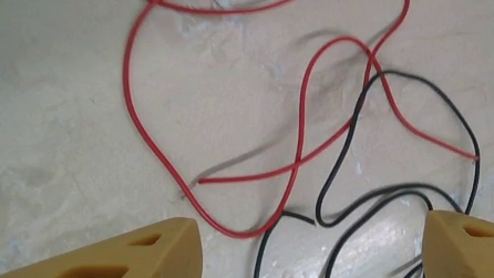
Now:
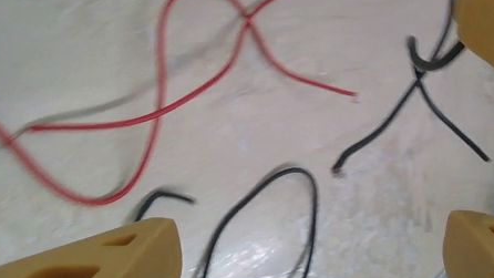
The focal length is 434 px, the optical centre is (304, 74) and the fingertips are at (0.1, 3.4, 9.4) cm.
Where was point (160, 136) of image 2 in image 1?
[295, 182]
